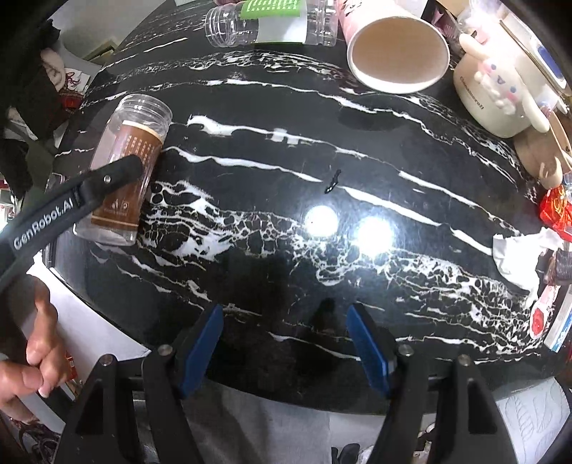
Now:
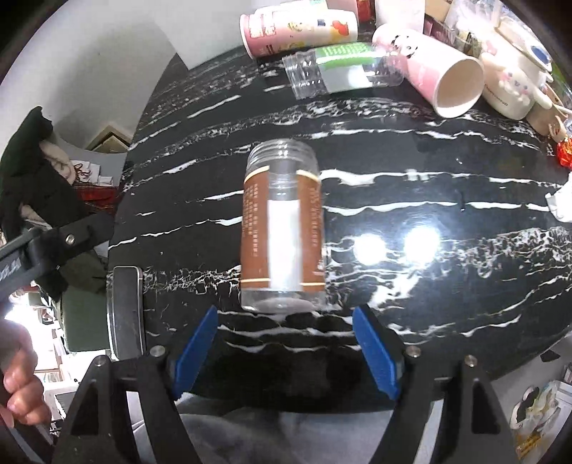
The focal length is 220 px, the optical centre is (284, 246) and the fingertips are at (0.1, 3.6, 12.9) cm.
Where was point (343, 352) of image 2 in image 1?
[149, 288]
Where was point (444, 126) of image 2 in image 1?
[367, 97]
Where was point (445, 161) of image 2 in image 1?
[336, 132]
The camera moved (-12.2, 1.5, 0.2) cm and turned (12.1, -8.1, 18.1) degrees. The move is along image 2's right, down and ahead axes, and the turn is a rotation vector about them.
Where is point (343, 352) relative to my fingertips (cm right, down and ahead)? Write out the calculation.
Same point in image 1: (149, 288)
Lens distortion: too large to triangulate
Depth by eye ≈ 16.4 cm
Right of the camera ≈ 4.9 cm
Down from the camera ≈ 8.8 cm
Offset = (right, down, depth) - fingertips = (4.9, 8.8, 16.4) - (0.1, 3.6, 12.9) = (4.8, 5.2, 3.5) cm
Between the fingers? no
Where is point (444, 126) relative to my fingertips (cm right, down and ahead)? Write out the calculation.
Same point in image 1: (367, 97)
Lens distortion: too large to triangulate
Depth by eye ≈ 16.8 cm
Right of the camera ≈ 17.8 cm
Down from the camera ≈ -13.4 cm
Offset = (right, down, depth) - fingertips = (17.8, -13.4, 16.8) - (0.1, 3.6, 12.9) = (17.7, -17.0, 3.9) cm
Between the fingers? no
